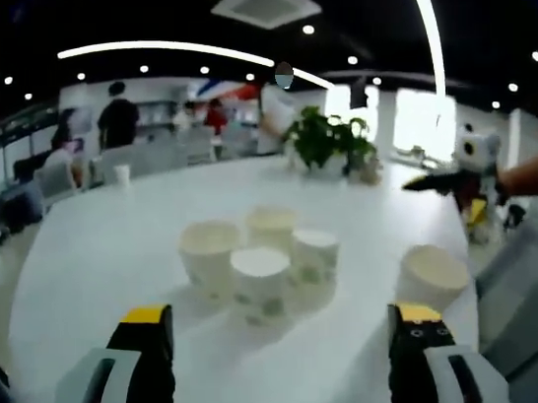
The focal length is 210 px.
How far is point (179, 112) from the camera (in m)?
4.089
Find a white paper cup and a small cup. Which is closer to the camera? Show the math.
White paper cup: at (208, 243), depth ≈ 19.8 cm
Small cup: at (269, 224), depth ≈ 24.2 cm
Comparison: 19.8 < 24.2
Closer to the camera: white paper cup
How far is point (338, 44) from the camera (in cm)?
283.4
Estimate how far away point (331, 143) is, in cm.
74.3
